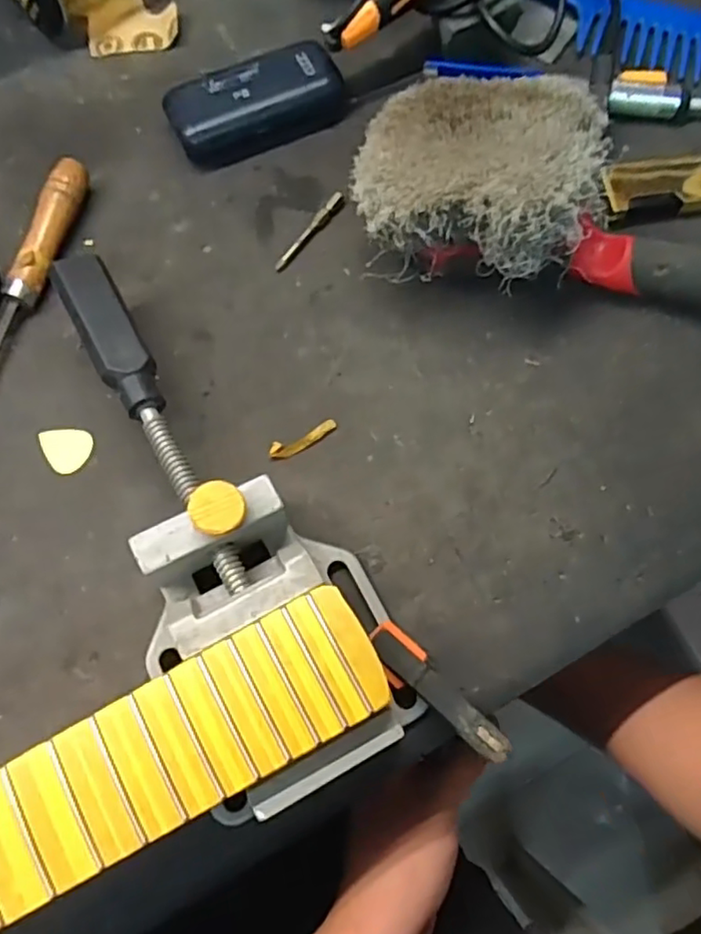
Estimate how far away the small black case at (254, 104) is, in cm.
38.6
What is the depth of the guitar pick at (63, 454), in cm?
33.6
